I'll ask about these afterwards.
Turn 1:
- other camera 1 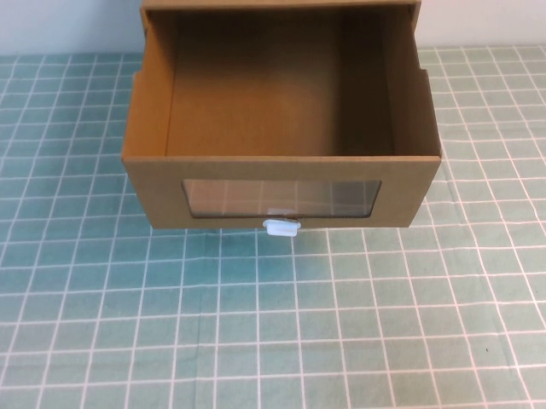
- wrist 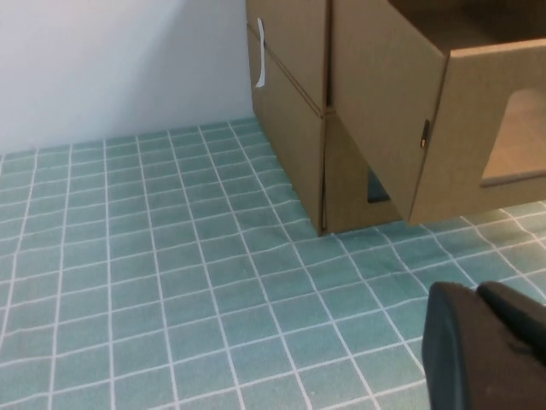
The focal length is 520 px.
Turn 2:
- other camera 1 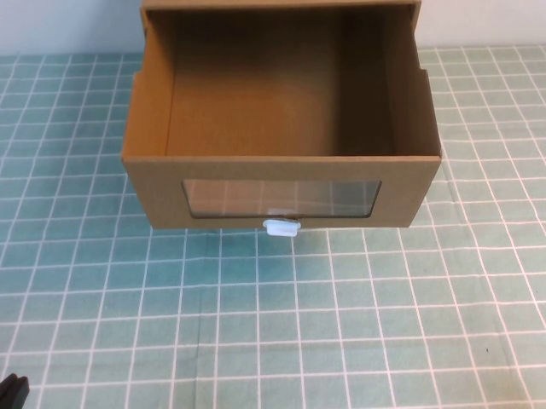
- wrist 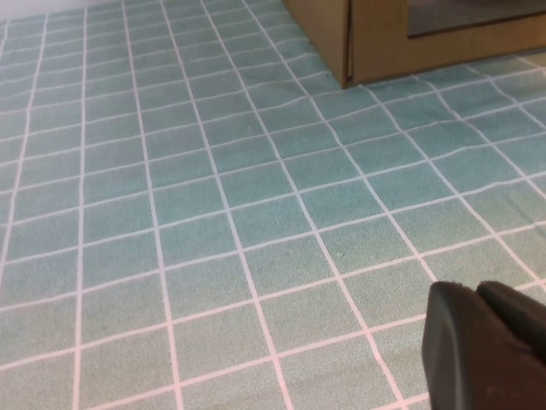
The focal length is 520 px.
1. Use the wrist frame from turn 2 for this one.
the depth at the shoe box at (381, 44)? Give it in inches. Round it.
16 inches
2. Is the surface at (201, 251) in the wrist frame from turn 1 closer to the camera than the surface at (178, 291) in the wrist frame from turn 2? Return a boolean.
false
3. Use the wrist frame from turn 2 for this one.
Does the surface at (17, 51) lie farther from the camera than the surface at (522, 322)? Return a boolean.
true
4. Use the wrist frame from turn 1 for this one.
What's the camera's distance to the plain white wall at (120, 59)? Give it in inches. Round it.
28 inches
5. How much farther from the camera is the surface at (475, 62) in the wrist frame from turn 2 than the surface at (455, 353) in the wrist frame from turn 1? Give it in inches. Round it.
14 inches
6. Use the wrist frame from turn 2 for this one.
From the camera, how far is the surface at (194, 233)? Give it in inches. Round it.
13 inches
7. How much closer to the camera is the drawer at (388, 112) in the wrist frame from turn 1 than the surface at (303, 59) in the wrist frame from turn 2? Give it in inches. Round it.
5 inches
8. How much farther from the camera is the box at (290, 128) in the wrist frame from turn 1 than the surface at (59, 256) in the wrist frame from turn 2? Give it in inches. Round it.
11 inches
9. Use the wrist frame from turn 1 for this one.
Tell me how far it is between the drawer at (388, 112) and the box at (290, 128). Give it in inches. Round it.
10 inches
